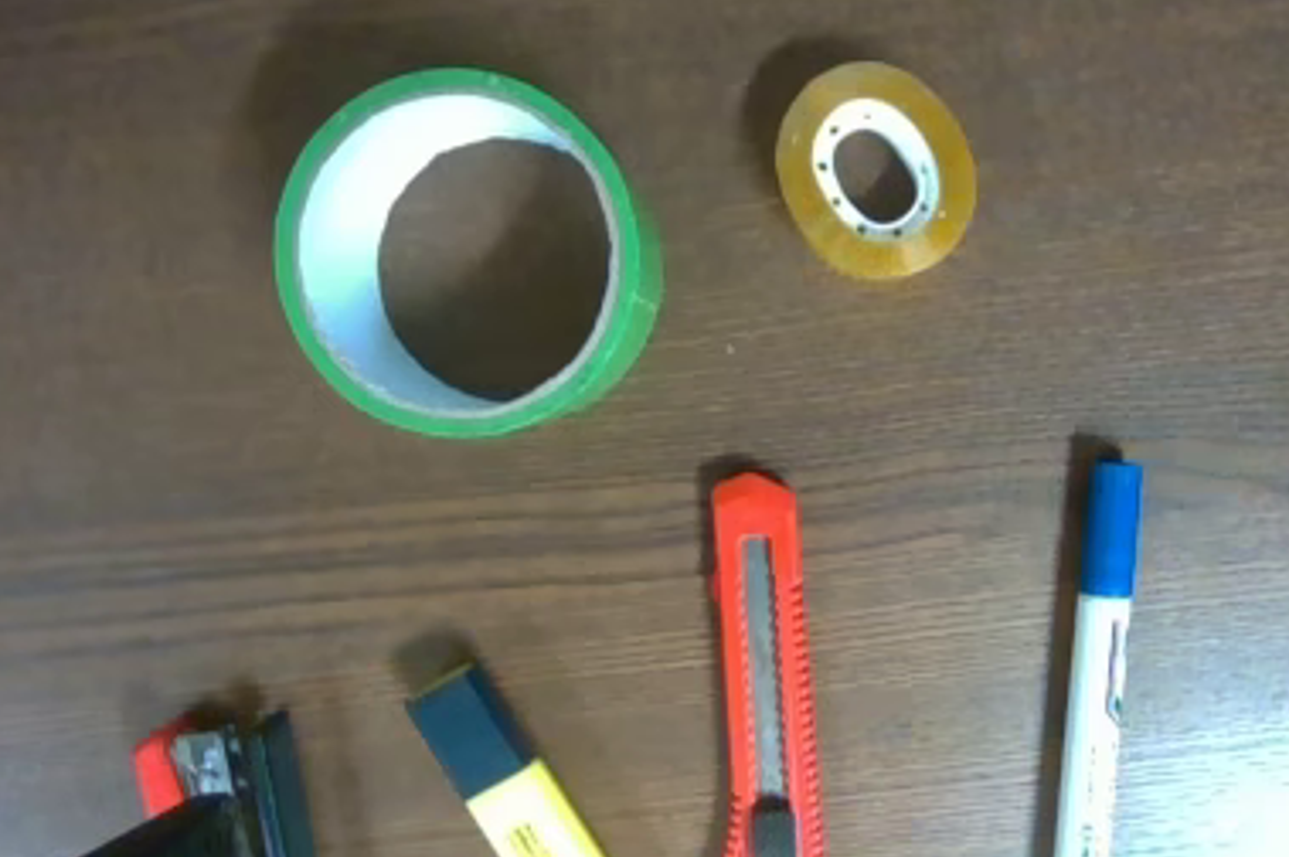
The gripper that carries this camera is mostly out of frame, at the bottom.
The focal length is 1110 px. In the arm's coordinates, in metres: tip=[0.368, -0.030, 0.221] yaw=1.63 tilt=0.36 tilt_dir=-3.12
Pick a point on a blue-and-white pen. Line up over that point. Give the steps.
Blue-and-white pen: pixel (1117, 481)
Spot straight below the gripper: (787, 516)
Offset right in the image ≈ 0.093 m
Offset up in the image ≈ 0.011 m
Image right, in the arm's axes = (cos(yaw), sin(yaw)) = (cos(1.63), sin(1.63)) = (-0.059, 0.998)
Image up, in the arm's axes = (-sin(yaw), cos(yaw)) = (-0.998, -0.059)
Move = offset right × image right + offset up × image up = 0.093 × (-0.059, 0.998) + 0.011 × (-0.998, -0.059) = (-0.016, 0.092) m
Target = tip + move = (0.368, -0.030) + (-0.016, 0.092) = (0.352, 0.062) m
Distance to move = √((-0.016)² + 0.092²) = 0.093 m
Lined up to begin with (within 0.02 m)? 0.093 ≥ 0.02, so no
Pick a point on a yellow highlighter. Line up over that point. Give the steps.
Yellow highlighter: pixel (542, 841)
Spot straight below the gripper: (787, 516)
Offset right in the image ≈ -0.071 m
Offset up in the image ≈ -0.094 m
Image right, in the arm's axes = (cos(yaw), sin(yaw)) = (cos(1.63), sin(1.63)) = (-0.059, 0.998)
Image up, in the arm's axes = (-sin(yaw), cos(yaw)) = (-0.998, -0.059)
Move = offset right × image right + offset up × image up = -0.071 × (-0.059, 0.998) + (-0.094) × (-0.998, -0.059) = (0.098, -0.065) m
Target = tip + move = (0.368, -0.030) + (0.098, -0.065) = (0.466, -0.095) m
Distance to move = √(0.098² + (-0.065)²) = 0.118 m
Lined up to begin with (within 0.02 m)? 0.118 ≥ 0.02, so no
